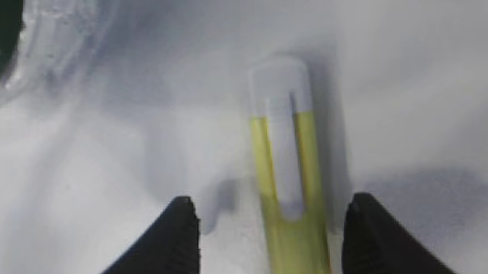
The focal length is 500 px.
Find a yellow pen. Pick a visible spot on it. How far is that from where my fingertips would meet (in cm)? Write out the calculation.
Where the fingertips would meet: at (267, 209), depth ≈ 12.1 cm
Yellow pen: at (291, 226), depth ≈ 11.8 cm
Forward = object depth − fingertip depth = 11.8 − 12.1 = -0.3 cm
Right of the fingertips ≈ 0.6 cm
Down from the fingertips ≈ 0.4 cm
Total distance = √(forward² + right² + down²) = √((-0.3)² + 0.6² + 0.4²) = 0.8 cm
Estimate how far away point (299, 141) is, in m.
0.115
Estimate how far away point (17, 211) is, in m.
0.136
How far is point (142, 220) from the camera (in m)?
0.133
